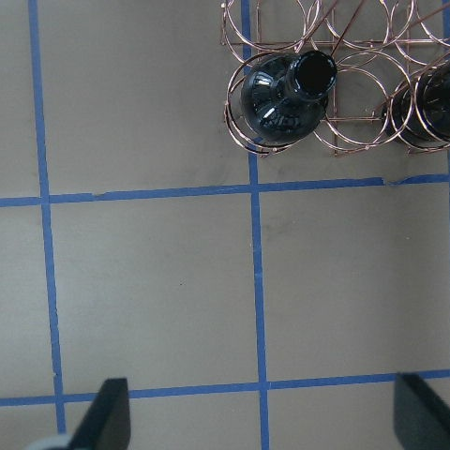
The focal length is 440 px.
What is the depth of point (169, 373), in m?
0.53
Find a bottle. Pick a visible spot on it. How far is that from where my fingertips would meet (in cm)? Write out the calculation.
Where the fingertips would meet: at (258, 382), depth ≈ 16.0 cm
Bottle: at (302, 77), depth ≈ 25.7 cm
Forward = object depth − fingertip depth = 25.7 − 16.0 = 9.7 cm
Right of the fingertips ≈ 3.3 cm
Down from the fingertips ≈ -14.5 cm
Total distance = √(forward² + right² + down²) = √(9.7² + 3.3² + (-14.5)²) = 17.8 cm
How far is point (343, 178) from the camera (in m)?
0.52
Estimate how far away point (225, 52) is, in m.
0.51
